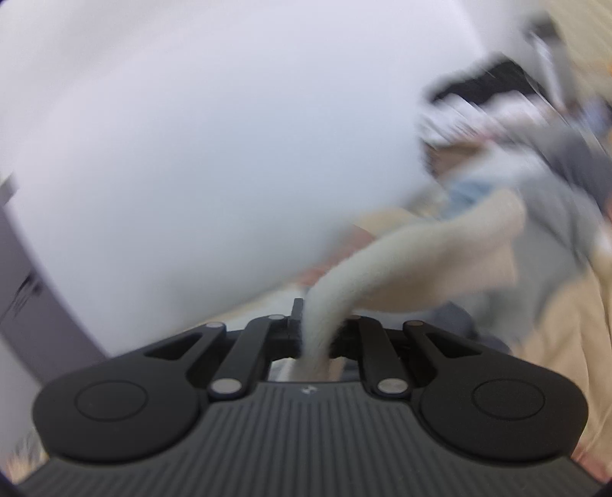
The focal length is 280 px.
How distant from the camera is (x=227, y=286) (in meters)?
0.91

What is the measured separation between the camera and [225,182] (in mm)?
801

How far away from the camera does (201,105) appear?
72.2cm

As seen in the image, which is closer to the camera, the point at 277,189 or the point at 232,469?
the point at 232,469

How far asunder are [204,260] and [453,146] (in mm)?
822

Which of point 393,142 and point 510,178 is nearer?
point 510,178

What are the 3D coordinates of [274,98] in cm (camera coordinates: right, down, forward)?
(-10.8, -40.8, 74.9)

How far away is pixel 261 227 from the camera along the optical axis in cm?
85.8

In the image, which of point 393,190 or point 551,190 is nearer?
point 551,190

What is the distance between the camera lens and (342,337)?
96 millimetres

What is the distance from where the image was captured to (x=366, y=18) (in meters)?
0.70

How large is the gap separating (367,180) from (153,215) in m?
0.69

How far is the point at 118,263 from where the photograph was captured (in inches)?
32.71

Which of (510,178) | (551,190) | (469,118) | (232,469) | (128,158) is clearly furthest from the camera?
(128,158)

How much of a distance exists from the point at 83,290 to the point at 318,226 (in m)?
0.97

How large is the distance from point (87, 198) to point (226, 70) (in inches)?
25.08

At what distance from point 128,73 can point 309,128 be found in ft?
2.06

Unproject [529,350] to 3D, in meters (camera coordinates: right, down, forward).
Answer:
(0.200, 0.104, 0.185)

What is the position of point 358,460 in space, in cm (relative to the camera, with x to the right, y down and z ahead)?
(0.8, 3.8, 3.6)

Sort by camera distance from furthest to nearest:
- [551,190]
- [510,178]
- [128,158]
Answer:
[128,158] → [510,178] → [551,190]

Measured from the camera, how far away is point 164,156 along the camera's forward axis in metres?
0.75

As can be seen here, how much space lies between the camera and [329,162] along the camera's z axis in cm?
82.8

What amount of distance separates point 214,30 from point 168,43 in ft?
0.50
